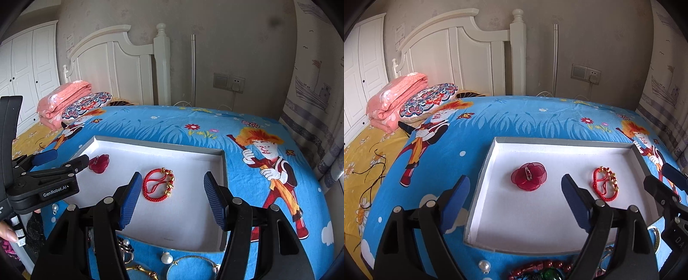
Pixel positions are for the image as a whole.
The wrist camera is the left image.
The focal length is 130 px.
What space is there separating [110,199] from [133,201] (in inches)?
0.88

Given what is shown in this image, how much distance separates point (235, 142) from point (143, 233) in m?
0.27

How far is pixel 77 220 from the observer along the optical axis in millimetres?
52

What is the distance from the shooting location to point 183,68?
69.3 centimetres

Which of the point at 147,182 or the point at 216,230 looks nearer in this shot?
the point at 216,230

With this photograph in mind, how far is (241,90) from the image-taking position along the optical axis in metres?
0.62

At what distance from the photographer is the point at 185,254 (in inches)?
4.67

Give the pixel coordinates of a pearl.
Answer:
(167, 258)

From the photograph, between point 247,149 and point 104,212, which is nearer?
point 104,212

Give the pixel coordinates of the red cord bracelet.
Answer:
[158,184]

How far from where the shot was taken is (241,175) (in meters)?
0.21

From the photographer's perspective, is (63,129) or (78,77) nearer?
(63,129)

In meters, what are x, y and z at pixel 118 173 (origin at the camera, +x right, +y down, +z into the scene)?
(-0.101, 0.057, 0.226)

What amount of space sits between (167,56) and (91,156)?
2.220 ft

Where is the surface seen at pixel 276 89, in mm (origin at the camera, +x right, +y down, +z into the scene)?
(563, -286, 520)

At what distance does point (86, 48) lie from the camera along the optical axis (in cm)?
80.6

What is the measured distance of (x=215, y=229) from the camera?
0.14 meters

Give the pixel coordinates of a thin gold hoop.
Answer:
[193, 267]

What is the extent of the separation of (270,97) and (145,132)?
68.8cm

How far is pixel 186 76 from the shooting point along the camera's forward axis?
717 millimetres
